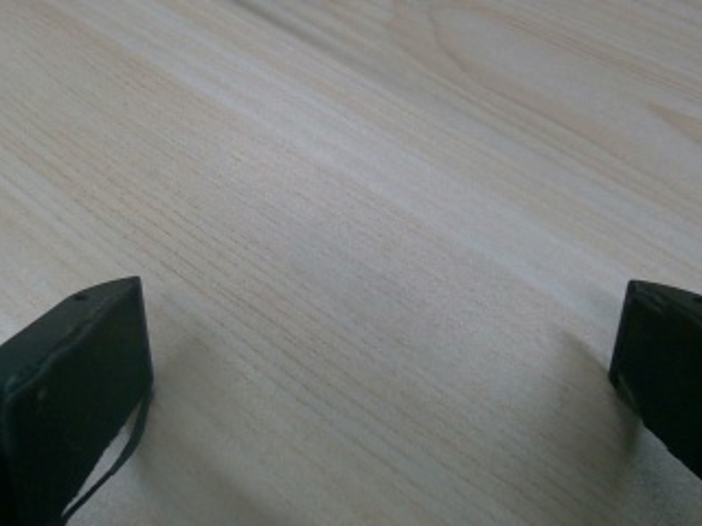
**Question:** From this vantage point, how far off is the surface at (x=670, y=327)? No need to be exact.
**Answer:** 74 mm.

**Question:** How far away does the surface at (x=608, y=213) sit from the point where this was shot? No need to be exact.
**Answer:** 119 mm.

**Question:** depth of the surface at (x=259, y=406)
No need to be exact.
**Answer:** 96 mm.

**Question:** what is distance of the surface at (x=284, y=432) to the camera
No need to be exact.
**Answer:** 94 mm.

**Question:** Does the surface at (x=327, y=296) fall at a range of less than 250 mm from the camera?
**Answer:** Yep.

